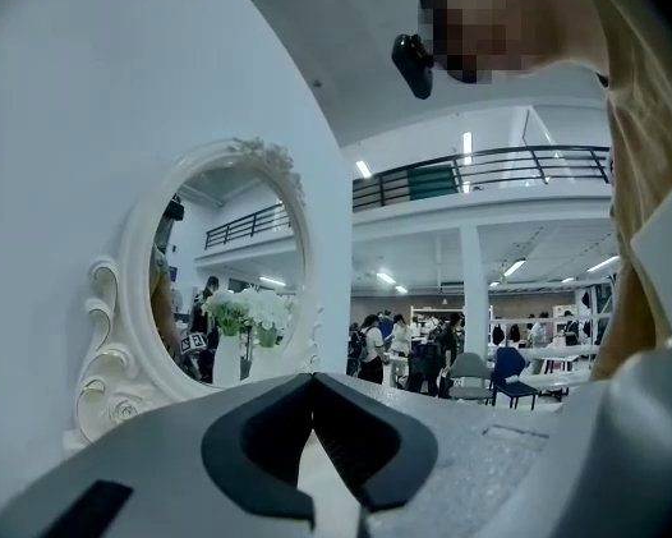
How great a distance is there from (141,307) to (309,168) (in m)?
0.682

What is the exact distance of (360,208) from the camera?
3.352 meters

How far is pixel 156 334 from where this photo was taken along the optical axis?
0.224 meters

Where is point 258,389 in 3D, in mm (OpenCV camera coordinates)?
(-36, 58, 78)

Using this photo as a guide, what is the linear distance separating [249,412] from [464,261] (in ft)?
9.321

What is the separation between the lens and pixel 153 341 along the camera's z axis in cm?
21.8

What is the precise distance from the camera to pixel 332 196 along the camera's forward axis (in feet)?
2.850

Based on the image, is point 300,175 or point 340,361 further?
point 340,361

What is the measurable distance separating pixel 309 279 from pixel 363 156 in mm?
4576

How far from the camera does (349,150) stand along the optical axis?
165.22 inches

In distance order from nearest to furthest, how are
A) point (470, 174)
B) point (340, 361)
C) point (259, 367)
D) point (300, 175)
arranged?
point (259, 367), point (300, 175), point (340, 361), point (470, 174)

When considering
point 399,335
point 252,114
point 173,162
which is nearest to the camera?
point 173,162

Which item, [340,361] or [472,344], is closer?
[340,361]

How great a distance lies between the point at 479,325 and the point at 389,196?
7.735 ft

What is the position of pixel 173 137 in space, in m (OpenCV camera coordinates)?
(-0.306, -0.262, 0.255)

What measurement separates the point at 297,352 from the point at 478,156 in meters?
3.843

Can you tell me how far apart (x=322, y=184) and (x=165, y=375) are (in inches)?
31.51

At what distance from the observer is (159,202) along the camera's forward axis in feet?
0.797

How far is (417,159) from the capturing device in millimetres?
4043

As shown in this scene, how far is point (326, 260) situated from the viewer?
0.744 m

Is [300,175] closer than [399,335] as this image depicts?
Yes

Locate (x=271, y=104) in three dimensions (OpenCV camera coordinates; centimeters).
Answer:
(-20.2, -56.1, 51.5)

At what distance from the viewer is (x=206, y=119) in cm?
31.2
